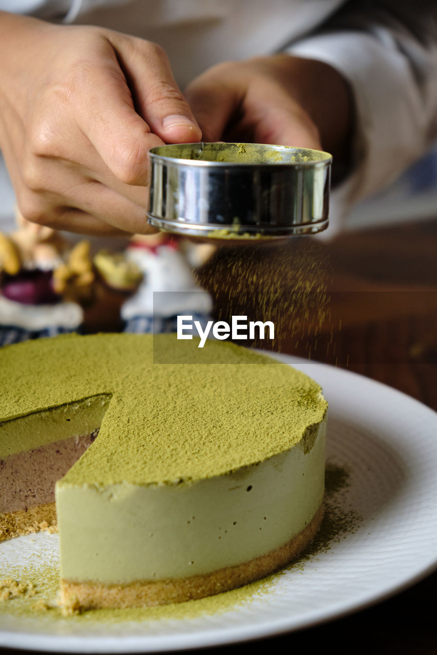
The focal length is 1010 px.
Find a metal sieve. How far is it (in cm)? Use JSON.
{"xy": [240, 190], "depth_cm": 38.9}
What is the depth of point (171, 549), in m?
0.445
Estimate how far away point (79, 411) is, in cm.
52.7
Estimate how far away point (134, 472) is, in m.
0.446
